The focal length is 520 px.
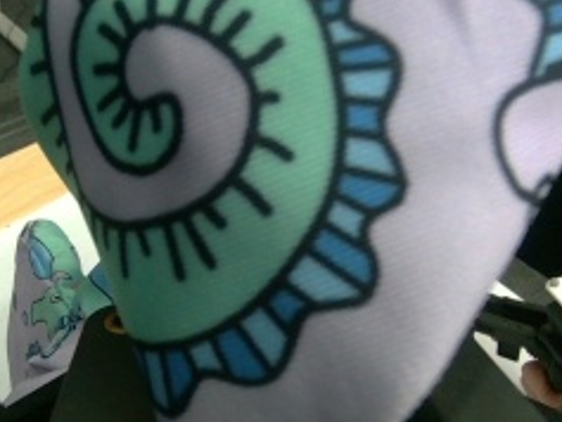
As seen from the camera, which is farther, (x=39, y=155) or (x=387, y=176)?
(x=39, y=155)

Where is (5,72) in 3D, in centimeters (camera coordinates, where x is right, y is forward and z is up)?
(-89.0, 154.7, 45.2)

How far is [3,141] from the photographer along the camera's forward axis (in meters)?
1.368

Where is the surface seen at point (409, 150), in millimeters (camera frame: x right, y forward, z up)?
(12, 54, 6)

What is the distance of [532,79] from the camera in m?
0.055

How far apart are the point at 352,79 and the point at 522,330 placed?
467 mm

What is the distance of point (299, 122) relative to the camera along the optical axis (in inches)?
2.11

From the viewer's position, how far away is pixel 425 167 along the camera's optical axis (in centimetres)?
5.4

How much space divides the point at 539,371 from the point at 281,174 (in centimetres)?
47.7

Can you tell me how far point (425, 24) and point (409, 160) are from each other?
0.014m

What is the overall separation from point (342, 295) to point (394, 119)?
0.73 inches

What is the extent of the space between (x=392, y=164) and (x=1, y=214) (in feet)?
1.757

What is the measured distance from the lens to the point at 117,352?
0.245 ft

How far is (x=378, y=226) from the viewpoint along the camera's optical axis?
0.054 metres

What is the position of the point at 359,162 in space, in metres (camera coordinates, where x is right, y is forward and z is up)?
(0.008, 0.054, 0.005)

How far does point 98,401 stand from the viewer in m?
0.066

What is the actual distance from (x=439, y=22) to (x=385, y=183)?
0.055 ft

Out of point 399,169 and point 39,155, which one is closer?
point 399,169

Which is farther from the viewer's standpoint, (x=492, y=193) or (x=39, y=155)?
(x=39, y=155)

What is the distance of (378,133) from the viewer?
0.176 feet

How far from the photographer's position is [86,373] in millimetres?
70
